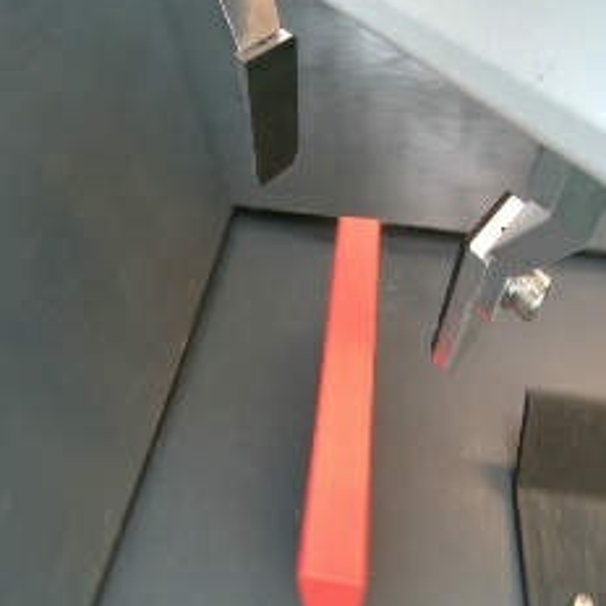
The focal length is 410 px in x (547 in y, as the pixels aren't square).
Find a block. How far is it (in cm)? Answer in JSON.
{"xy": [333, 568], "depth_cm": 14.9}
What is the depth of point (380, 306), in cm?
29.1
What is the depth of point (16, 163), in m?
0.212
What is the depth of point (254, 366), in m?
0.267
